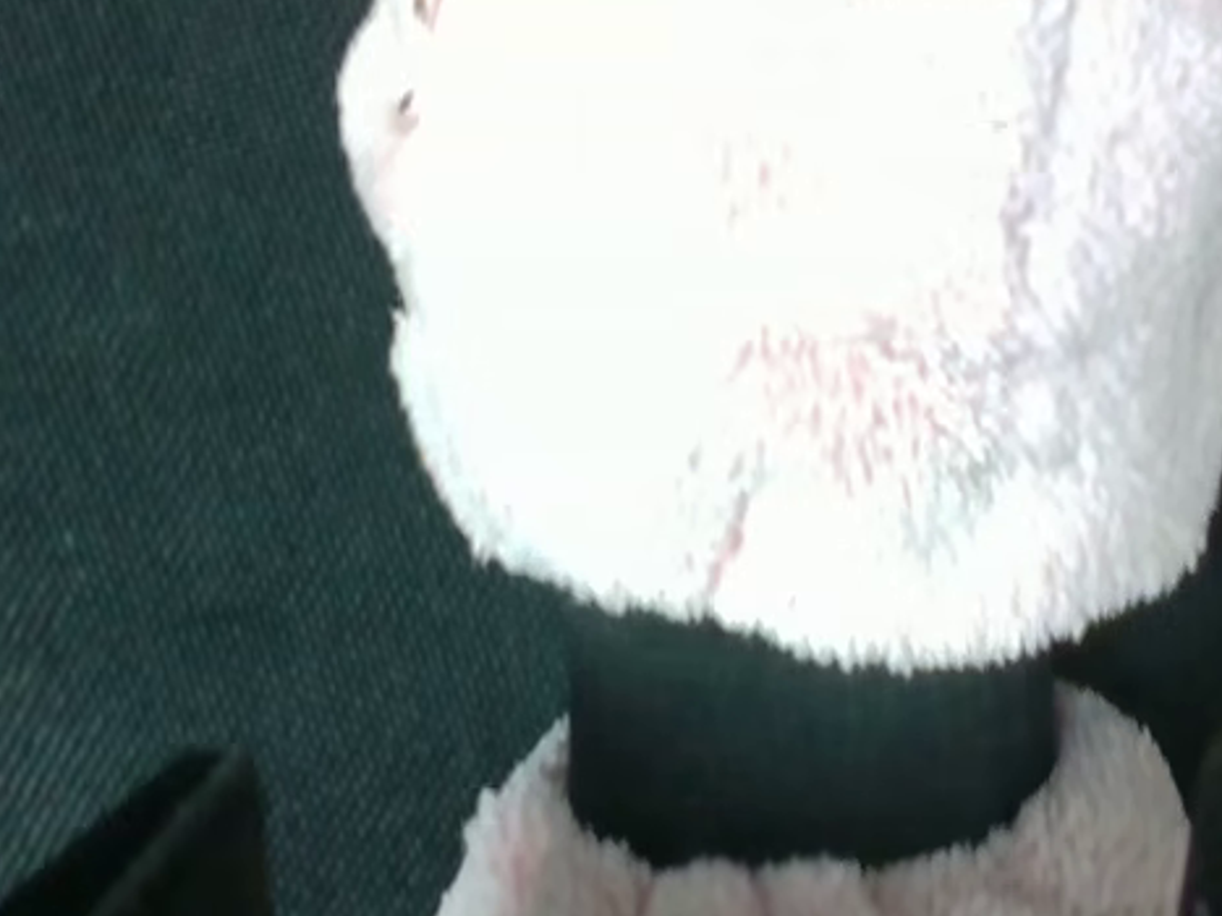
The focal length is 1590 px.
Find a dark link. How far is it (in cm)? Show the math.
Location: (809, 749)
Edges: (571, 730), (1039, 782)
Size in pixels = √((1039 − 571)² + (782 − 730)²) = 471 px
Physical size ≈ 4.8 cm
Depth = focal length × physical size ÷ size in pixels = 1590 × 4.8 ÷ 471 = 16.2 cm
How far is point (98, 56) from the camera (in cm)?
19.9
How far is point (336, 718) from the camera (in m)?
0.21
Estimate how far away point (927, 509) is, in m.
0.14
